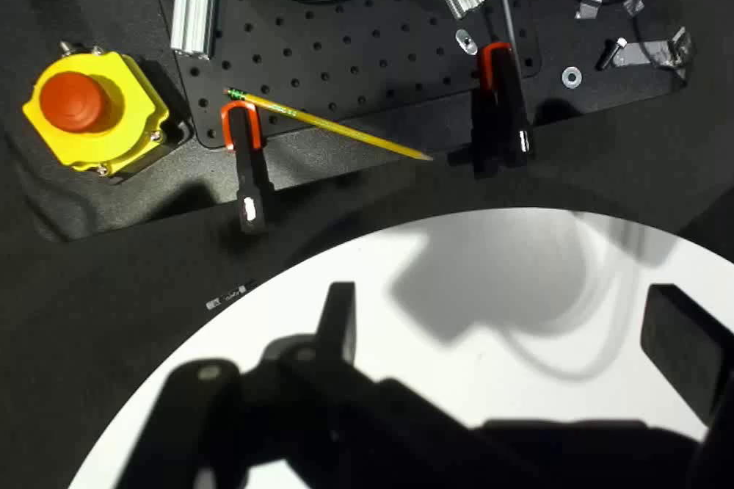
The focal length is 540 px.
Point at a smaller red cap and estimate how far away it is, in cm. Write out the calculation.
Location: (70, 95)
Endpoints: (40, 102), (105, 102)
Size in the image = 105 - 40 = 65 px
Physical size ~ 4.7 cm
Depth = focal length * physical size / size in the image = 540 * 4.7 / 65 = 39.0 cm
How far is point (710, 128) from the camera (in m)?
1.458
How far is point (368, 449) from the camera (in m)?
0.090
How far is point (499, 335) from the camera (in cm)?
55.1
